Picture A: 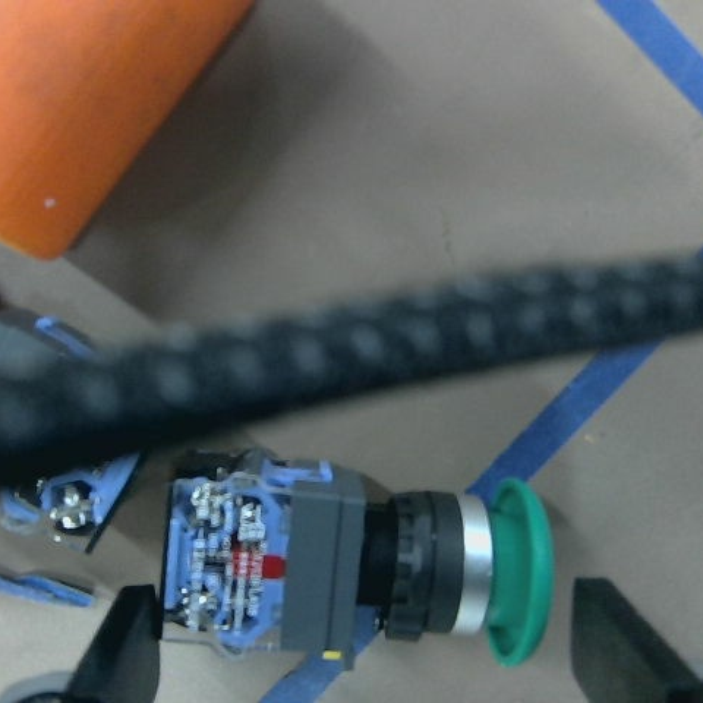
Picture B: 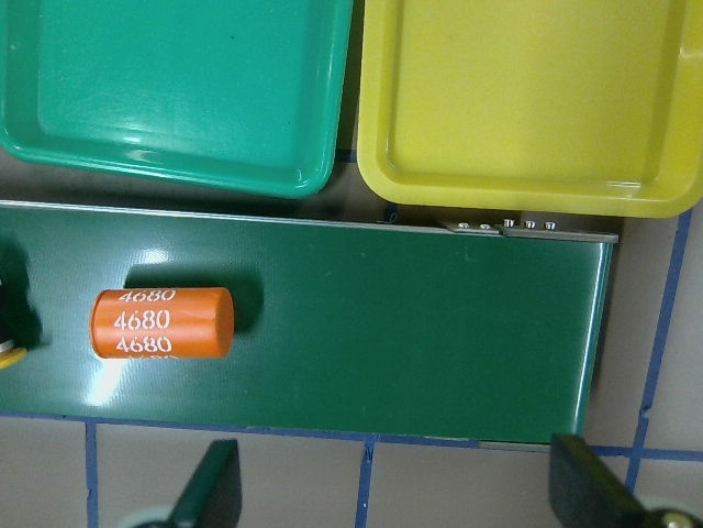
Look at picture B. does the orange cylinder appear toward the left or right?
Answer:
Left
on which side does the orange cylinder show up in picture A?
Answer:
Left
